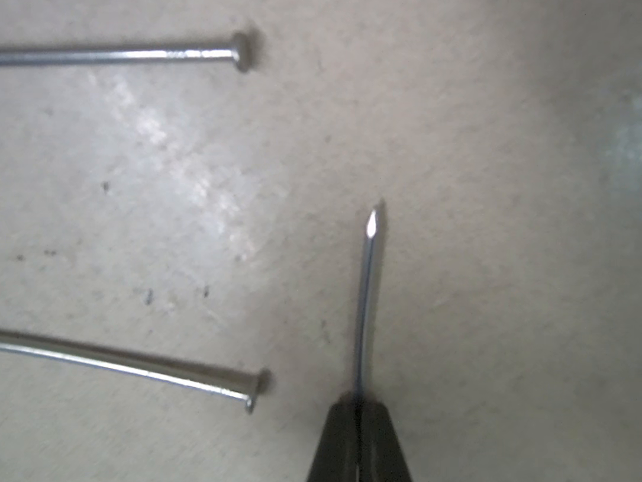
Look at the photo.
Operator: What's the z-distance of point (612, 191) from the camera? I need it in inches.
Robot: around 3 in
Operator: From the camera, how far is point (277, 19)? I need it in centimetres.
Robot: around 7 cm
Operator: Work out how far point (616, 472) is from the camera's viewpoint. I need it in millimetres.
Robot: around 99 mm
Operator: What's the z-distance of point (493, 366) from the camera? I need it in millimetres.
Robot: around 92 mm
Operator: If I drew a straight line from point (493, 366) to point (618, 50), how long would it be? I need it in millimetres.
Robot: around 67 mm
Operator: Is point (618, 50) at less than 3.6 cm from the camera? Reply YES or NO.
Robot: NO
